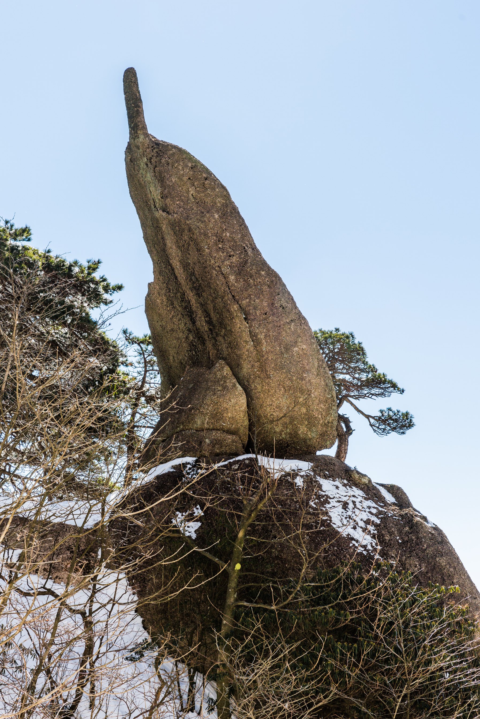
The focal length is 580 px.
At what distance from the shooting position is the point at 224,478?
953 centimetres

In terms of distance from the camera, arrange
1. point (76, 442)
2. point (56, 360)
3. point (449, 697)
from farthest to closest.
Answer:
point (56, 360) → point (76, 442) → point (449, 697)

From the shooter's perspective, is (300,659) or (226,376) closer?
(300,659)

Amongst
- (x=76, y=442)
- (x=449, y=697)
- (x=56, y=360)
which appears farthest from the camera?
(x=56, y=360)

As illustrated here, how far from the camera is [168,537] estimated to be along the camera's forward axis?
915 centimetres

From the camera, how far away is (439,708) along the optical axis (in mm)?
6663

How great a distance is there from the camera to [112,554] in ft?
21.4

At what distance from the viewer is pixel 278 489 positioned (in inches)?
374

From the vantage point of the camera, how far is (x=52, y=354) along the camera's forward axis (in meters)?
12.7

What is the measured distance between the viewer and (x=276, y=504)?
8985 mm

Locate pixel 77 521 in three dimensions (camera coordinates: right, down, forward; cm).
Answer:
(-303, 302, 1081)

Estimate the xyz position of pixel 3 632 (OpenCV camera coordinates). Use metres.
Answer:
(-2.20, 2.54, 5.40)

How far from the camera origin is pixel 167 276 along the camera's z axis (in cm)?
1231

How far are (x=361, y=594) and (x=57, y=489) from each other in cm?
408

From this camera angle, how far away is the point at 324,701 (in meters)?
6.36

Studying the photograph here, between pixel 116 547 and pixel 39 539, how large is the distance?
1.46 m

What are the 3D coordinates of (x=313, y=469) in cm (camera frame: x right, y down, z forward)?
(128, 192, 1011)

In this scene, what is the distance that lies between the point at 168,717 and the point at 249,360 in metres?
5.87

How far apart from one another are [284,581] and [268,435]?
3.12 meters

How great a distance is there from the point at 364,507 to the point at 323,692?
11.0 feet

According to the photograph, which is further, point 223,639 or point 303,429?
point 303,429

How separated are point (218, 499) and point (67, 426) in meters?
2.70
